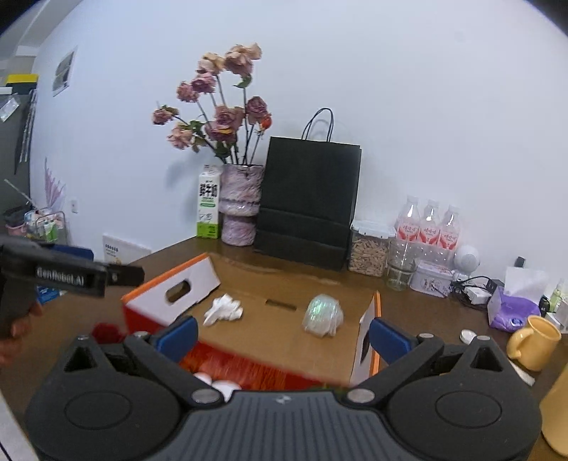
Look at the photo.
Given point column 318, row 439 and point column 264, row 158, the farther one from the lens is point column 264, row 158.
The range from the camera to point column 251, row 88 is 0.720 m.
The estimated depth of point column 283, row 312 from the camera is 0.460 m.
